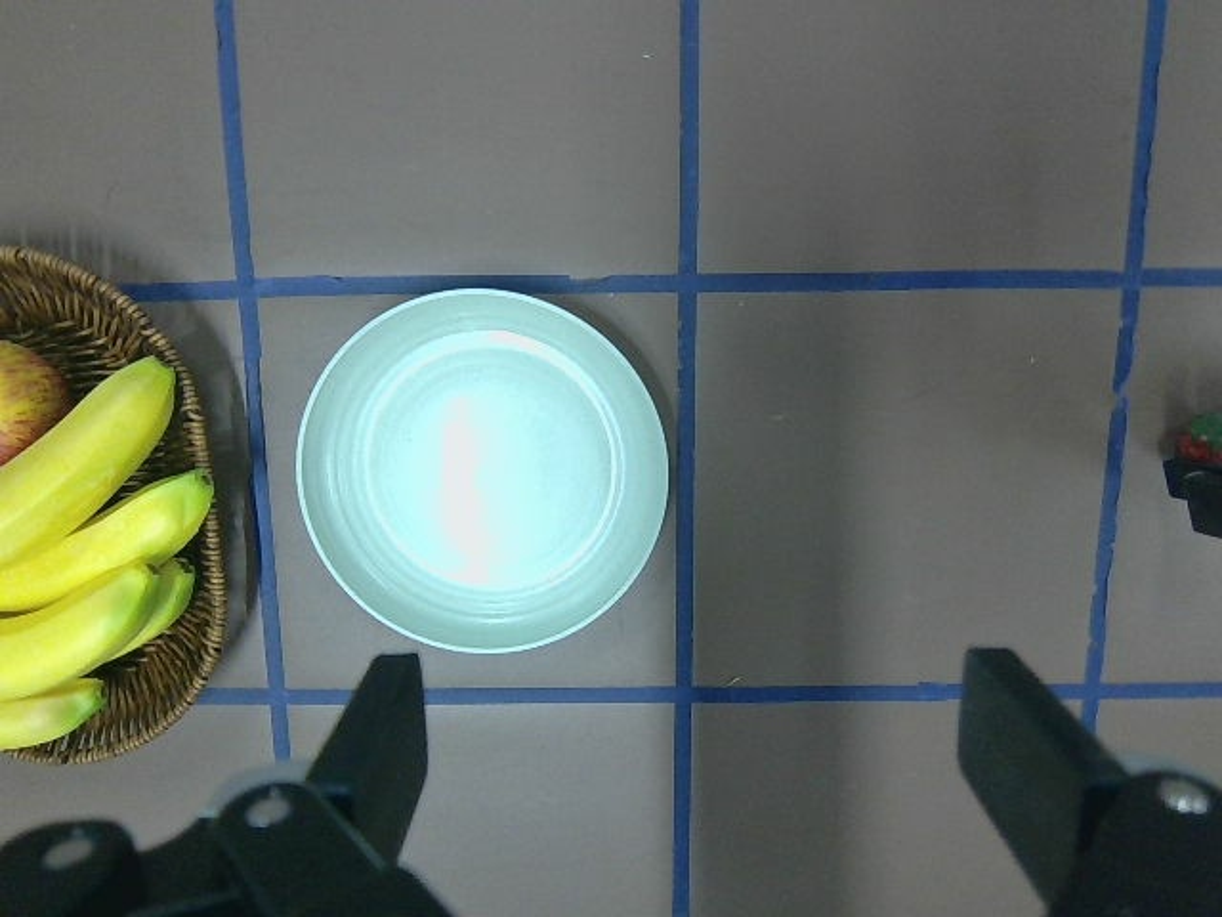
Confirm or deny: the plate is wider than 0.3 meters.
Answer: No
